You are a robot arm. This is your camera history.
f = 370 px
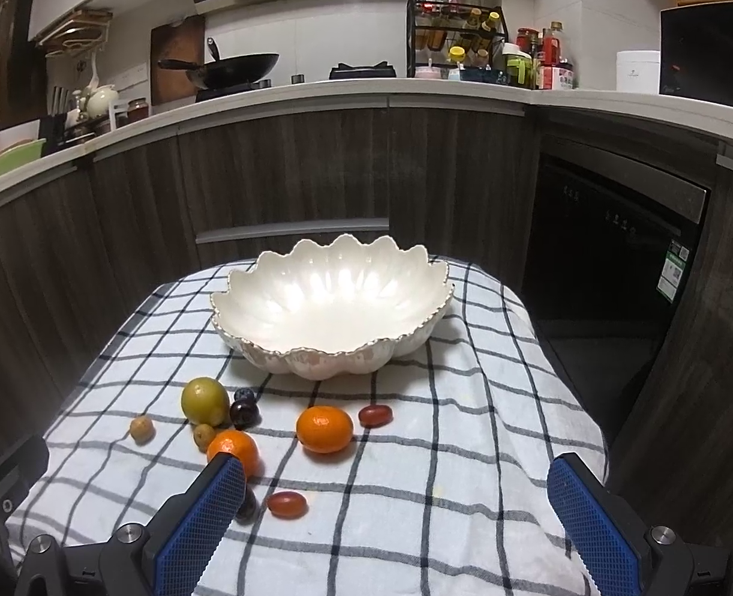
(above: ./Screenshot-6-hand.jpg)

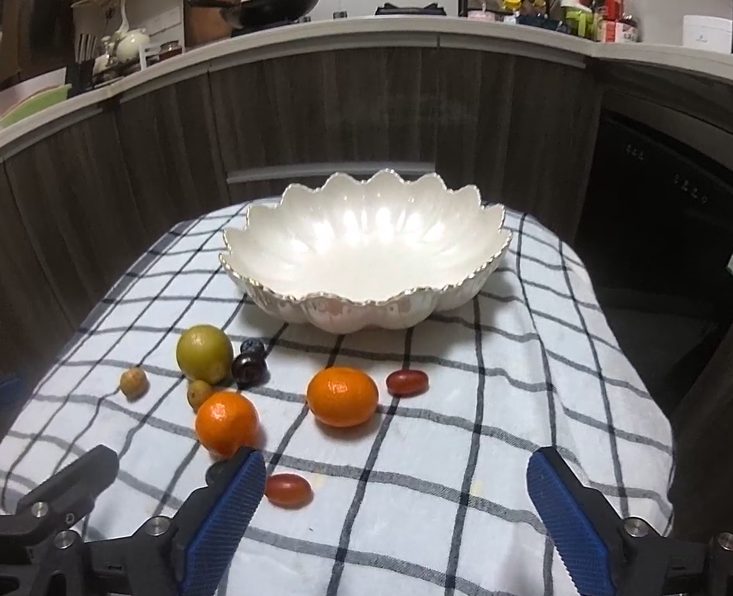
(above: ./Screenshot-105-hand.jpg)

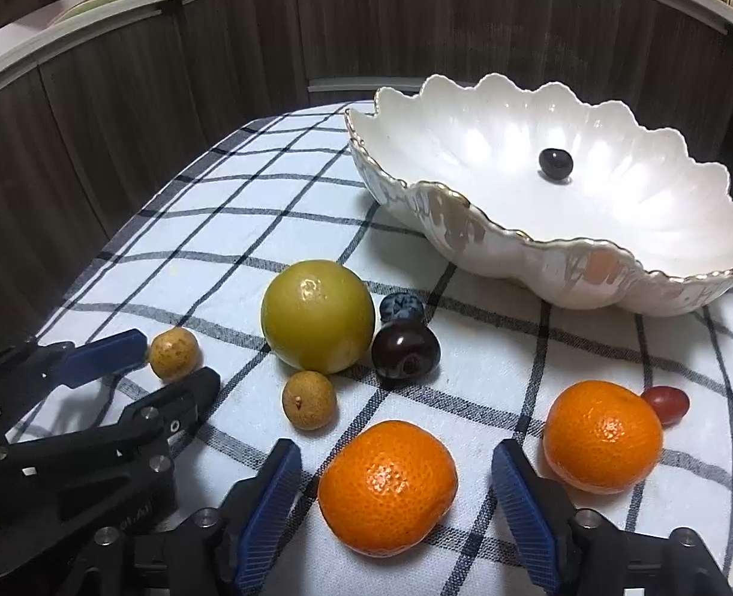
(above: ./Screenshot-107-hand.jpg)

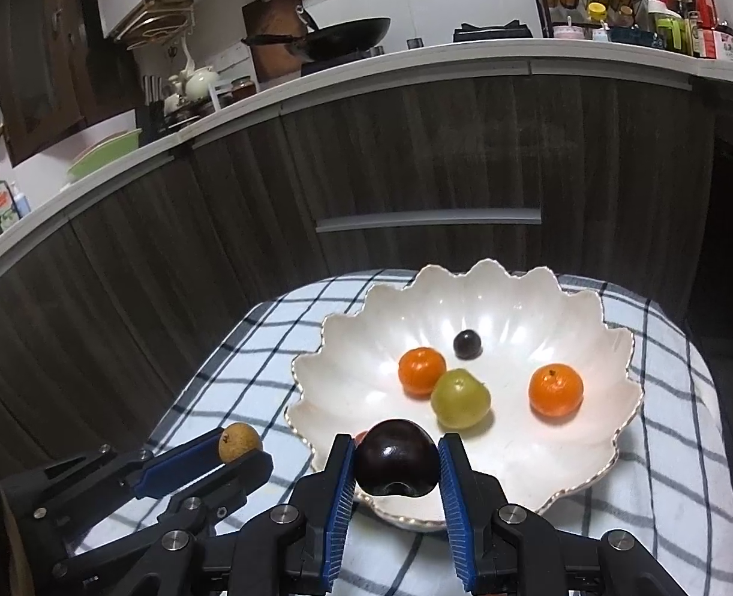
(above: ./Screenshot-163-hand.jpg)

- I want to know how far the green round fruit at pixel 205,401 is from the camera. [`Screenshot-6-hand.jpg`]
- About 11.9 inches.
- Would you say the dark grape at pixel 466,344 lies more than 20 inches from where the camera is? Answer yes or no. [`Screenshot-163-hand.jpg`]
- No.
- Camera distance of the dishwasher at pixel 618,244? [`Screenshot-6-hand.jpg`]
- About 21.2 inches.
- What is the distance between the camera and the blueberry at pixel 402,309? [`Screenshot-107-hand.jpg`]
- About 6.6 inches.
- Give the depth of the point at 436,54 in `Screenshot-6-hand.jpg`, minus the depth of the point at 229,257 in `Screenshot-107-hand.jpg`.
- 36.6 inches.
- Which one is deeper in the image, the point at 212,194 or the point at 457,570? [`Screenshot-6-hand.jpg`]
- The point at 212,194.
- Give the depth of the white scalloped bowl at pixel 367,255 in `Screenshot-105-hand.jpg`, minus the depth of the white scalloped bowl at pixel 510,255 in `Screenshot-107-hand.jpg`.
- 10.9 inches.
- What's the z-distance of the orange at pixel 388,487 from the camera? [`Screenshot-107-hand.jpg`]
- About 3.4 inches.
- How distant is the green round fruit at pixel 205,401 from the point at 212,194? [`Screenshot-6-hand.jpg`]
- About 32.6 inches.
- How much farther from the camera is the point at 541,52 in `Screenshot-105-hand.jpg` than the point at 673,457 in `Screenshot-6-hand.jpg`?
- 11.4 inches.
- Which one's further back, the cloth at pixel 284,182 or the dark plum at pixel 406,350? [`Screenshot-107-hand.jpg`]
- The cloth.
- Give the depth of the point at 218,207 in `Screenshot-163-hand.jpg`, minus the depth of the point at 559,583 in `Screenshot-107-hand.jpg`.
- 40.2 inches.
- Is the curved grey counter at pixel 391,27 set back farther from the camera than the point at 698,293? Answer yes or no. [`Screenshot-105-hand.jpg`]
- Yes.
